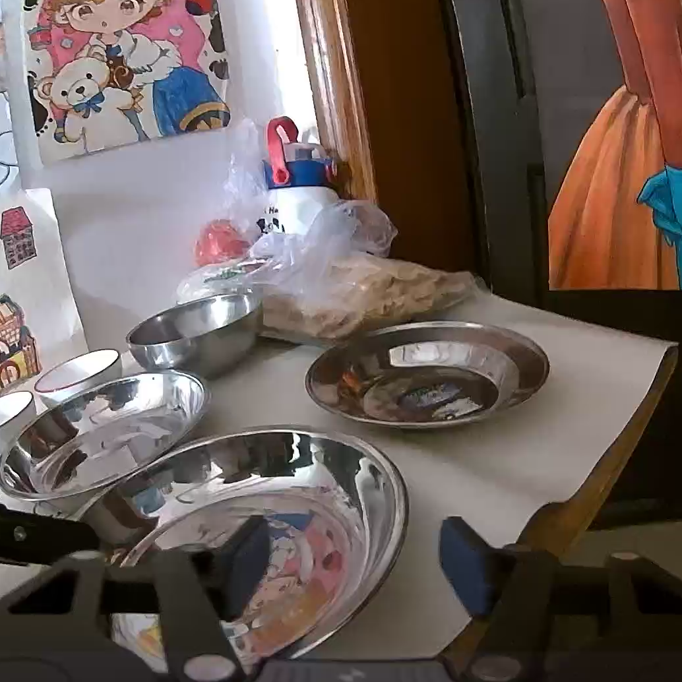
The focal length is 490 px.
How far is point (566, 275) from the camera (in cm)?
74.7
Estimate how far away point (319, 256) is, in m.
0.446
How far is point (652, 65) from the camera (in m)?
0.529
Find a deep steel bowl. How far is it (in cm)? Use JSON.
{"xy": [290, 472], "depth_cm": 24.8}
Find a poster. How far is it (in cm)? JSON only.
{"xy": [125, 49], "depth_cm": 41.7}
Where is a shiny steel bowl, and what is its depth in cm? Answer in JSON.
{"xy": [426, 374], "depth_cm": 35.5}
